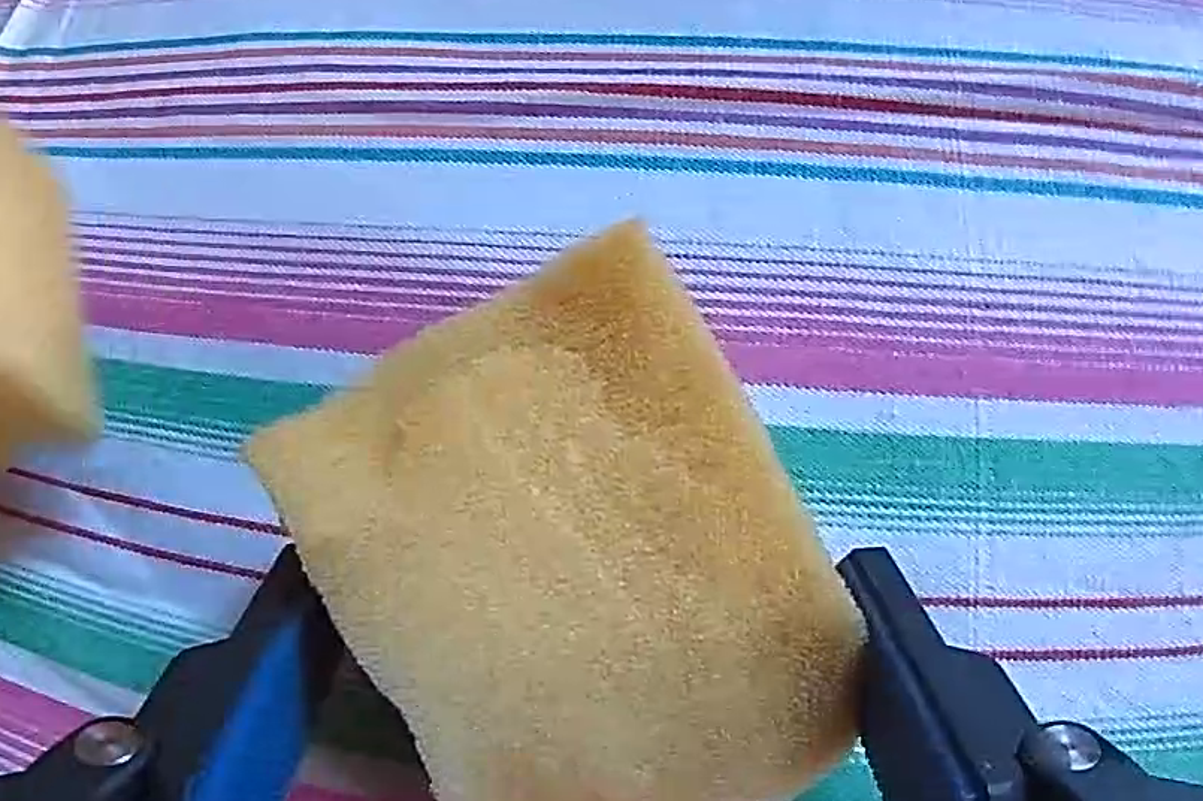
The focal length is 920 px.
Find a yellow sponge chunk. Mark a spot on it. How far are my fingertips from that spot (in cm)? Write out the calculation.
Where the fingertips would meet: pixel (587, 571), depth: about 12.9 cm
Yellow sponge chunk: pixel (553, 528), depth: about 9.9 cm
Forward = object depth - fingertip depth = 9.9 - 12.9 = -3.0 cm
Right of the fingertips: about -0.4 cm
Down from the fingertips: about -1.3 cm
Straight-line distance = sqrt(forward^2 + right^2 + down^2) = sqrt((-3.0)^2 + (-0.4)^2 + (-1.3)^2) = 3.3 cm
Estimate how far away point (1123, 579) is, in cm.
11.5
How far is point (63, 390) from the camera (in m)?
0.128
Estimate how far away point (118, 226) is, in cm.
16.8
